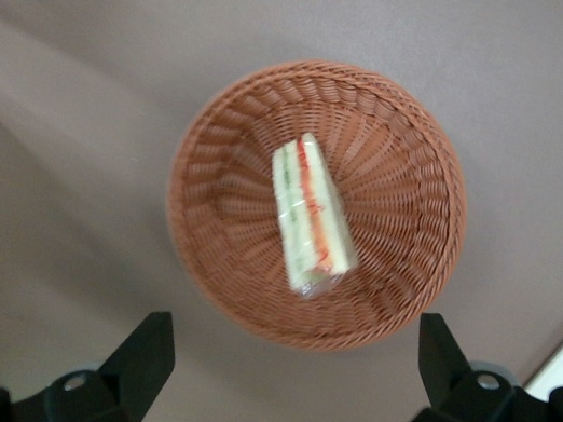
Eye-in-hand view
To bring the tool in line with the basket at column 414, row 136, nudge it right.
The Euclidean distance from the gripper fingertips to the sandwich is 207 mm.
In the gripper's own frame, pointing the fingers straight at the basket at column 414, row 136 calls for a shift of 93 mm right and 58 mm up.
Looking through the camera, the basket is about 399 mm away.
